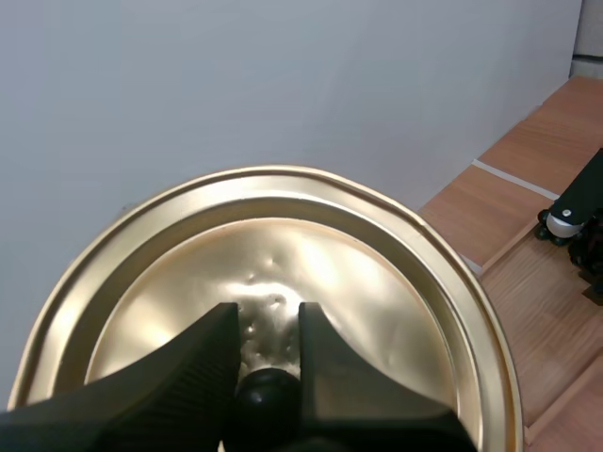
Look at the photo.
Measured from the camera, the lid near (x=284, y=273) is 144 millimeters away.
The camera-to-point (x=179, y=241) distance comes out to 148 millimeters.
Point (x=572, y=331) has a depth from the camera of 415 millimeters.
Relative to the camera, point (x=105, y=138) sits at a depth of 303 millimeters.
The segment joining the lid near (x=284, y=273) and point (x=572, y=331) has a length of 427 millimeters.
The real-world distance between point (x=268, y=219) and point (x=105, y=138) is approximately 226 millimeters.
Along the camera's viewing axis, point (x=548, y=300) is 444 millimeters out.
